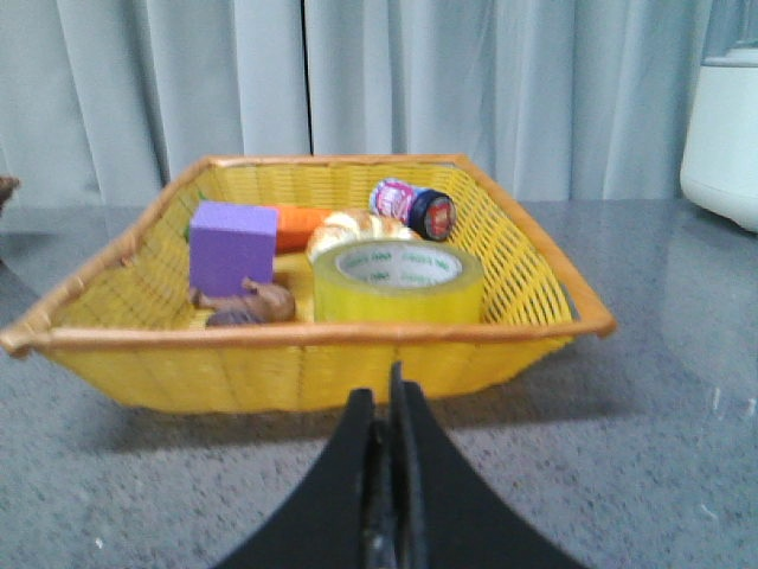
distance camera to the tape at (351,296) (m) = 0.335
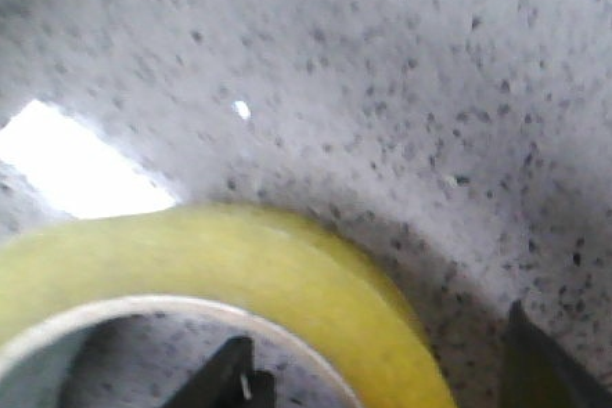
distance camera to the tape at (269,263) (m) = 0.115
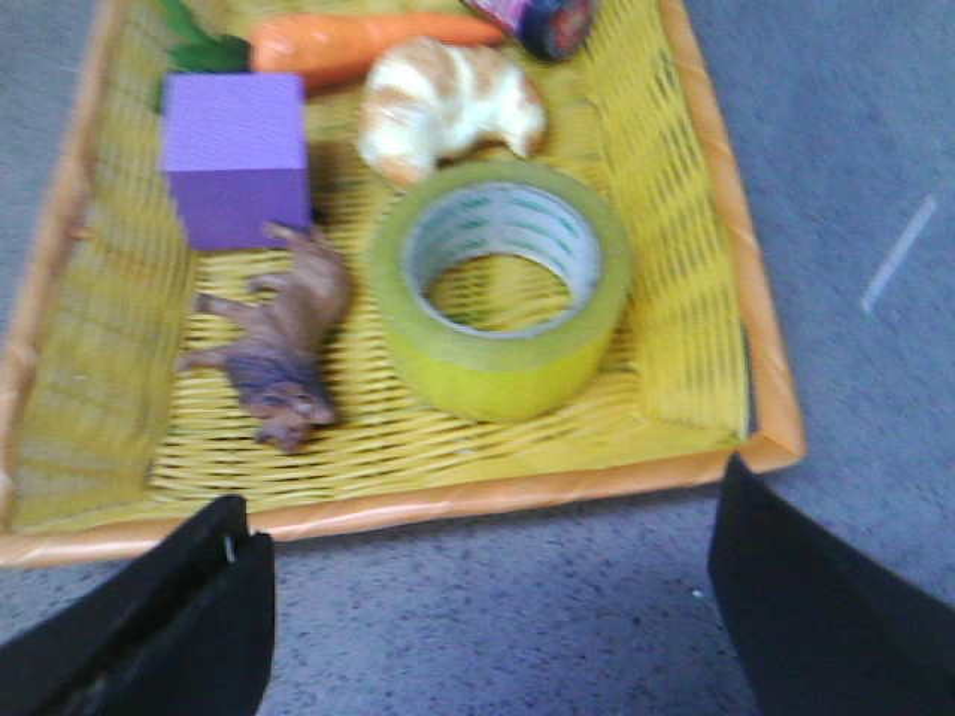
distance camera to the purple box at (236,149) (m) = 0.334
